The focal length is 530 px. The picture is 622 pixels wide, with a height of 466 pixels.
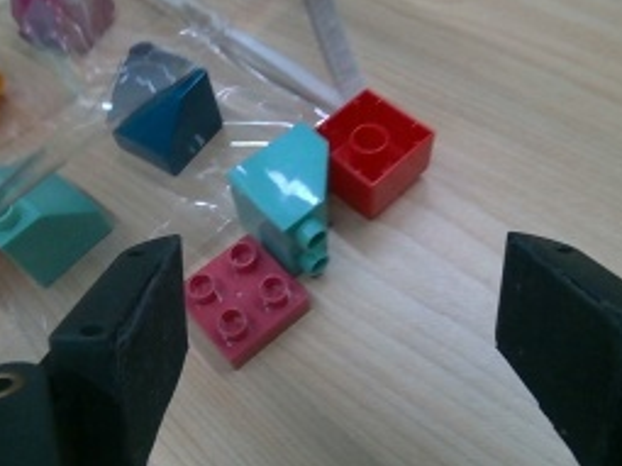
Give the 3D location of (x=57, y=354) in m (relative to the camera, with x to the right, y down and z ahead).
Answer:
(-0.032, 0.015, 0.066)

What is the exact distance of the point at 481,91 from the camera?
21.6 centimetres

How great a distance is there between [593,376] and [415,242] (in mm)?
109

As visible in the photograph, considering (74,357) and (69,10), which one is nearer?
(74,357)

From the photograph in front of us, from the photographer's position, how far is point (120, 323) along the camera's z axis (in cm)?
7.0

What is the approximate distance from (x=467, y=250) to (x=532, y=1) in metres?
0.137

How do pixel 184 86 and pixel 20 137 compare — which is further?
pixel 20 137

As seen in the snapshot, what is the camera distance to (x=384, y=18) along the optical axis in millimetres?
243

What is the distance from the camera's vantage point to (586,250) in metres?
0.177

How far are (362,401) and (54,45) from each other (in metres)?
0.209

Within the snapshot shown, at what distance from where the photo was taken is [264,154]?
0.541 ft

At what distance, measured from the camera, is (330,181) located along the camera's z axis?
185mm

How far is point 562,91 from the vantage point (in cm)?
21.3

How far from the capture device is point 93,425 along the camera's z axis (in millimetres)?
67

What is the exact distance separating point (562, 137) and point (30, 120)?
0.217m

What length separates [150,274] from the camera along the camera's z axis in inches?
3.26

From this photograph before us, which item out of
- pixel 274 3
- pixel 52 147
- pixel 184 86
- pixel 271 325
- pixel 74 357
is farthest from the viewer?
pixel 274 3

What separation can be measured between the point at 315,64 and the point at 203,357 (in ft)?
0.440

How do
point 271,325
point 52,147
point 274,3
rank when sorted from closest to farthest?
point 271,325 < point 52,147 < point 274,3

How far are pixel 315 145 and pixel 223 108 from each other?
70 millimetres

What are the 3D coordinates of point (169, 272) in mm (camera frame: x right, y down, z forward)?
(-24, 7, 88)

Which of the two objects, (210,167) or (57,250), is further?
(210,167)

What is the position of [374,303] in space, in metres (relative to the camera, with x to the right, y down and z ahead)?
(0.020, 0.023, 0.172)
